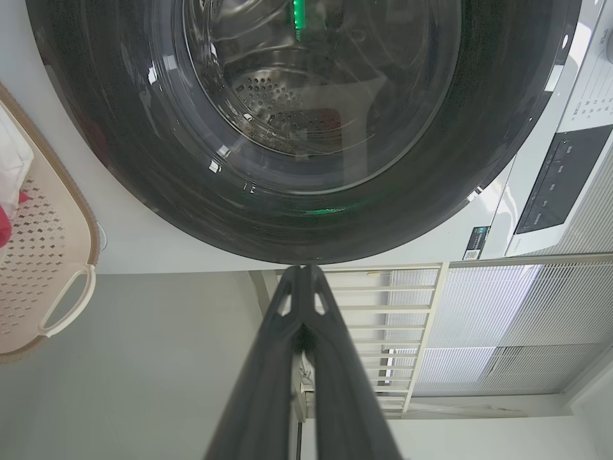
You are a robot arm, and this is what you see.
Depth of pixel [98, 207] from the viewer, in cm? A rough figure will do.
46
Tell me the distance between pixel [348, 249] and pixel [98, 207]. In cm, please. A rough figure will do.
38
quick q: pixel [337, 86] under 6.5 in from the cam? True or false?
false
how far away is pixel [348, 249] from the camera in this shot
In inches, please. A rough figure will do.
17
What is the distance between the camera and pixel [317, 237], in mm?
429
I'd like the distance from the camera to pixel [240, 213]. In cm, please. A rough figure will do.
42
